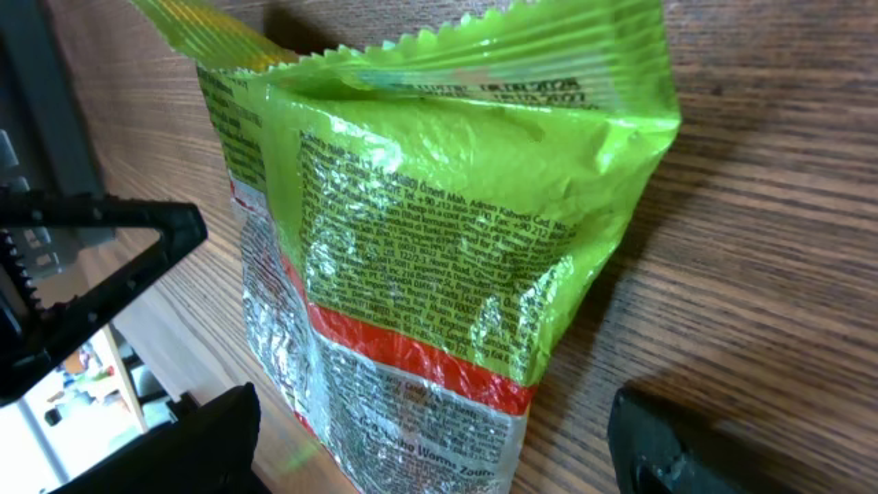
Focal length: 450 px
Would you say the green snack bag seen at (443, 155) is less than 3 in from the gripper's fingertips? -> yes
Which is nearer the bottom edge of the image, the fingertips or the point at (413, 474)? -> the point at (413, 474)
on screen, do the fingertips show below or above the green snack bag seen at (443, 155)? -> below
